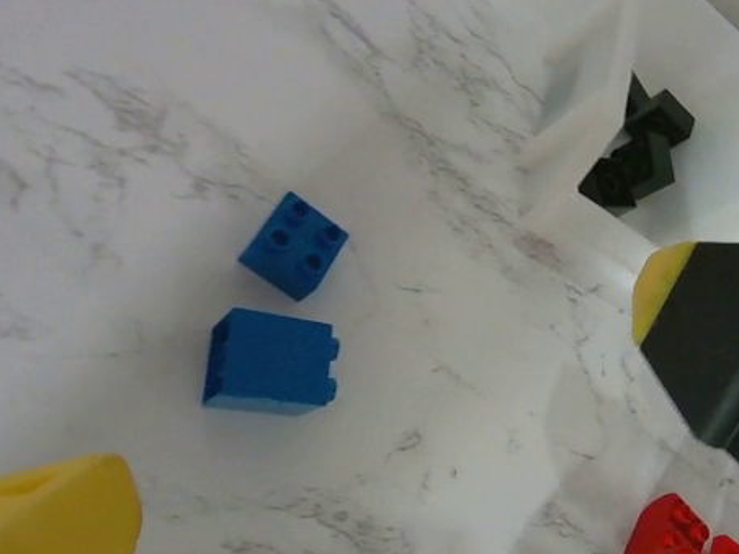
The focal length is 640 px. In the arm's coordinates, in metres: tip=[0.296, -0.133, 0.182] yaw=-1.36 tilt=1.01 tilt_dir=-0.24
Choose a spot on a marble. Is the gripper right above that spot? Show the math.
Marble: at (154, 67)
Spot straight below the gripper: (188, 508)
Offset right in the image ~ -0.041 m
Offset up in the image ~ 0.175 m
Image right, in the arm's axes = (cos(yaw), sin(yaw)) = (cos(-1.36), sin(-1.36)) = (0.209, -0.978)
Image up, in the arm's axes = (-sin(yaw), cos(yaw)) = (0.978, 0.209)
Move = offset right * image right + offset up * image up = -0.041 * (0.209, -0.978) + 0.175 * (0.978, 0.209) = (0.163, 0.077) m
Target = tip + move = (0.296, -0.133) + (0.163, 0.077) = (0.459, -0.056) m
Length of the move = sqrt(0.163**2 + 0.077**2) = 0.180 m
Lined up (within 0.02 m)? 0.180 >= 0.02, so no
